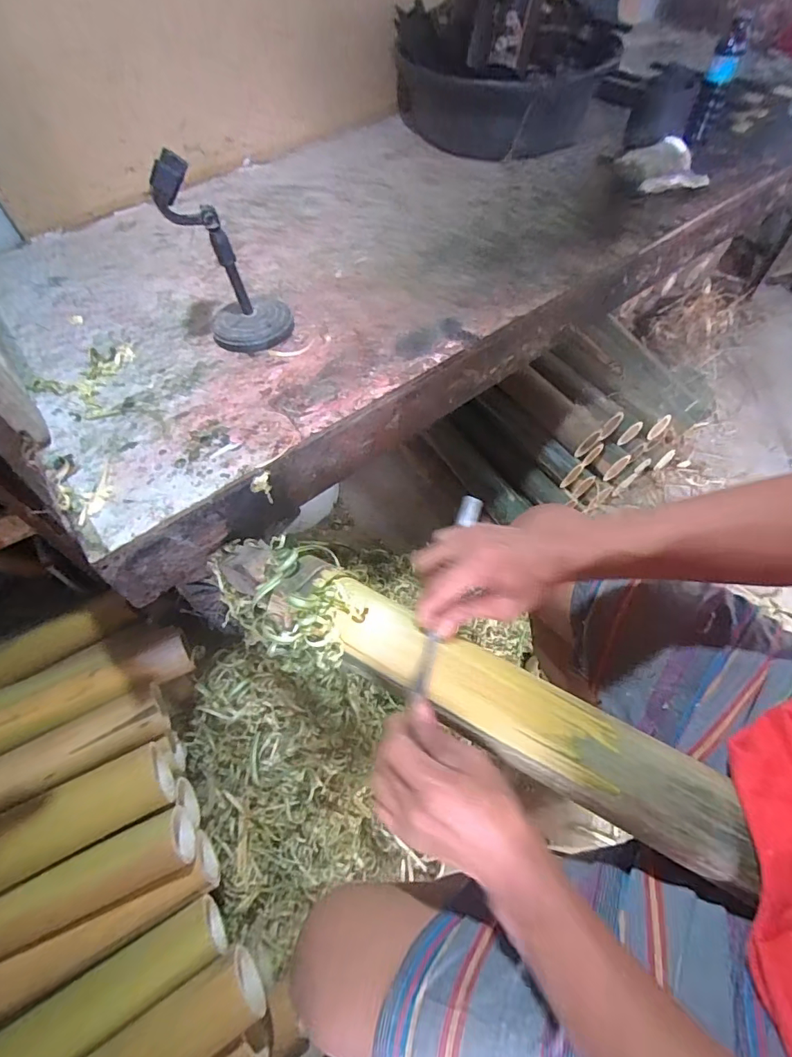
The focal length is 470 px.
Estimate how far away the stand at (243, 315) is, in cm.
57.0
